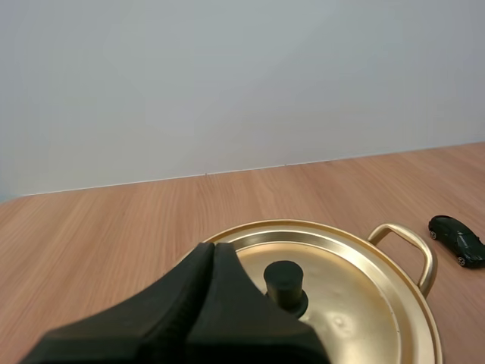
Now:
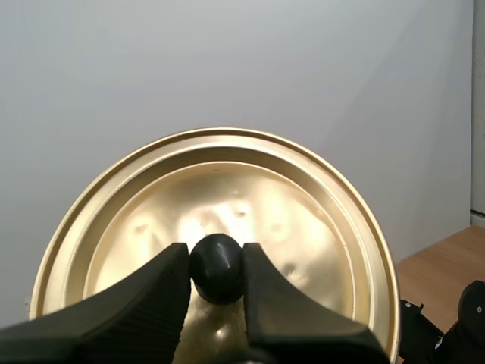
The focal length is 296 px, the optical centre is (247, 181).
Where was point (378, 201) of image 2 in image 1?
out of view
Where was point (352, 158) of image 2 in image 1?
out of view
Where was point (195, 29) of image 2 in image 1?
out of view
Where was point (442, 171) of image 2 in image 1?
out of view
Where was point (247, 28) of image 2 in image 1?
out of view
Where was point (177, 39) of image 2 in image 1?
out of view
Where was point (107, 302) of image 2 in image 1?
on the gripper
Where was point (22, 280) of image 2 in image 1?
out of view
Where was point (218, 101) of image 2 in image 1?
out of view
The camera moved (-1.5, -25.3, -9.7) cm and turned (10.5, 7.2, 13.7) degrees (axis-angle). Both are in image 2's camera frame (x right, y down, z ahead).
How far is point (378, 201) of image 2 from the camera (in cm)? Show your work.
Match in image 1: out of view, so can't triangulate
Estimated depth ≈ 62.9 cm
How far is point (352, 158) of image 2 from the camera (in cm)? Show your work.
Match in image 1: out of view, so can't triangulate
Estimated depth ≈ 57.7 cm
